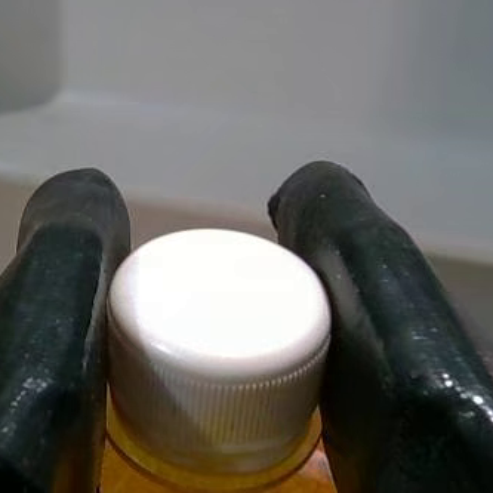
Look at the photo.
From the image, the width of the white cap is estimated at 1 in.
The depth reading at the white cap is 3 in.
